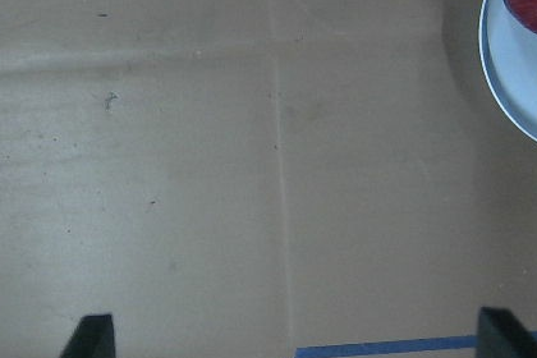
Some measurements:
The straight-line distance between the gripper tips and the plate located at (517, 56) is 32.9 centimetres.
